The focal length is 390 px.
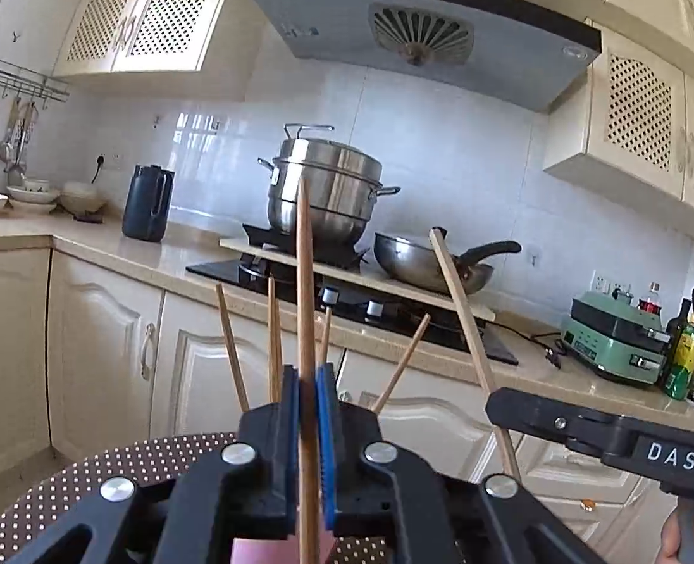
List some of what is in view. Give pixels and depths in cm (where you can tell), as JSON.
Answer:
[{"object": "wok", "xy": [432, 264]}, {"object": "stove", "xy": [362, 299], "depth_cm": 88.5}, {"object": "dark kettle", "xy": [146, 201], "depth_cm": 103.2}, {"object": "steel pot", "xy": [328, 191], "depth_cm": 90.4}, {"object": "dotted table", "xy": [59, 494], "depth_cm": 23.3}, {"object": "single wooden chopstick", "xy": [303, 266]}]

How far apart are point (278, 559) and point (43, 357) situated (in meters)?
1.032

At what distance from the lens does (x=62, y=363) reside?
856mm

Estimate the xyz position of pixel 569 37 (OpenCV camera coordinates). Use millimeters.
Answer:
(523, -541, 642)

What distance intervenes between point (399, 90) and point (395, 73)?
2.62 inches

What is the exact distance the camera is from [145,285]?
30.38 inches

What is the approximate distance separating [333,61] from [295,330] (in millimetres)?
995

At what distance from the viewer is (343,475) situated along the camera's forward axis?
0.072 metres

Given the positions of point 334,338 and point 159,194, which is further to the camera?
point 159,194

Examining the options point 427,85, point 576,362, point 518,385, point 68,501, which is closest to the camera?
point 68,501

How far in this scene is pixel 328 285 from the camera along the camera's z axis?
874 millimetres

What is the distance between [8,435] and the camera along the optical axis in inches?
28.35

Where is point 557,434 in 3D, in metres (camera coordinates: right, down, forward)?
(0.088, 0.062, 0.134)

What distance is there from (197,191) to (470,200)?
980 millimetres

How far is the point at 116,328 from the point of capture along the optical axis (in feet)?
2.639

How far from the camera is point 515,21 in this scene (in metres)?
0.664

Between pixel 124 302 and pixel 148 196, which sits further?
pixel 148 196

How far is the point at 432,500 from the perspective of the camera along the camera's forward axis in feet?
0.213
